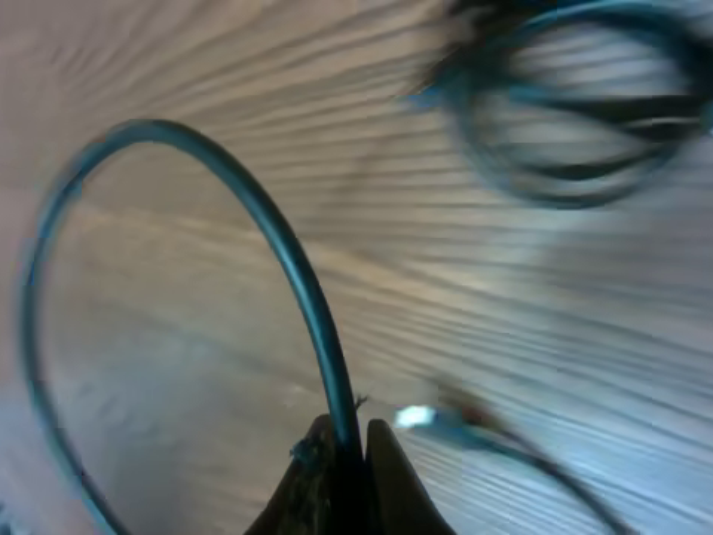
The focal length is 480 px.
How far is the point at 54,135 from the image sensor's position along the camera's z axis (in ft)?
1.161

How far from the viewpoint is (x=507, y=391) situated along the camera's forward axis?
19.6cm

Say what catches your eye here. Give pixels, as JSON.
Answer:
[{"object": "cable", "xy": [293, 281]}]

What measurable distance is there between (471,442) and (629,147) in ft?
0.439

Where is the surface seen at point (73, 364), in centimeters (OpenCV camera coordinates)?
(-24.4, 8.4, 41.6)

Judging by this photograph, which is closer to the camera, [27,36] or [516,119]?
[516,119]

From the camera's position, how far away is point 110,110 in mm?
308

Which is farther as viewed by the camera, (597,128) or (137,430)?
(137,430)

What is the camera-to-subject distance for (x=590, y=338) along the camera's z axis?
173 mm

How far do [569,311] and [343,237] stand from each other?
102 millimetres

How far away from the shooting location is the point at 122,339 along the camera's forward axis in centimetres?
36.0

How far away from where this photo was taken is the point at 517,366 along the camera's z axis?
19.1cm

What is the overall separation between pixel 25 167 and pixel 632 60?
42.9 centimetres

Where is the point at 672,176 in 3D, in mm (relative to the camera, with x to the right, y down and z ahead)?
(99, -29, 149)

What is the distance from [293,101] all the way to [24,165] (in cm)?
29.0

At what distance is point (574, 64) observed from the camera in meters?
0.157

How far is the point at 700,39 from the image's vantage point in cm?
13.7

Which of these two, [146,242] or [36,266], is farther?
[36,266]
